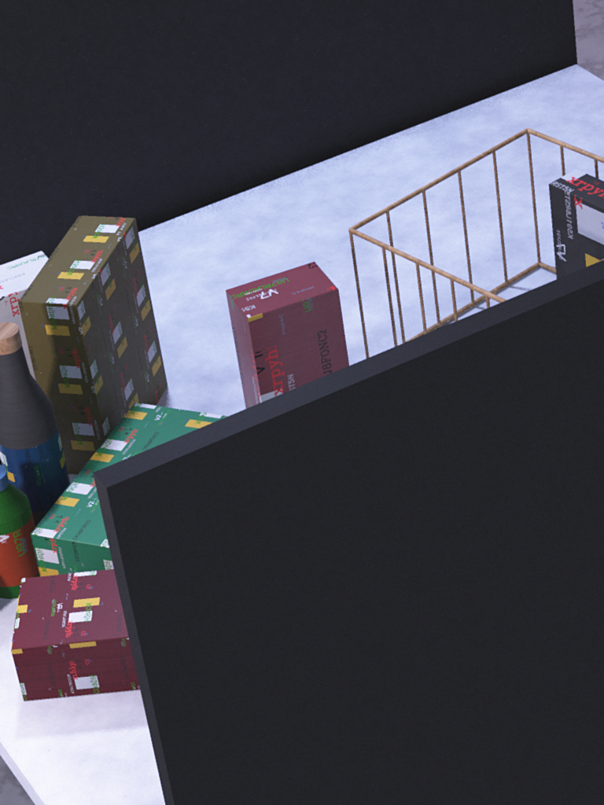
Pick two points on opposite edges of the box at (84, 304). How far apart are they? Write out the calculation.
Physical size ≈ 21.1 cm
Edge pixels: (70, 228), (109, 432)
Size in pixels = √((109 − 70)² + (432 − 228)²) = 208 px
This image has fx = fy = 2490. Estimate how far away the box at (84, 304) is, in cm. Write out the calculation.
Depth = focal length × physical size ÷ size in pixels = 2490 × 21.1 ÷ 208 = 252.6 cm
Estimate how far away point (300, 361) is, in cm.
246.5
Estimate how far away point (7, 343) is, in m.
2.329
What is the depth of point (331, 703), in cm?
170.7
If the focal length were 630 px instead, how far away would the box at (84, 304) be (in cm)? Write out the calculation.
Depth = focal length × physical size ÷ size in pixels = 630 × 21.1 ÷ 208 = 63.9 cm
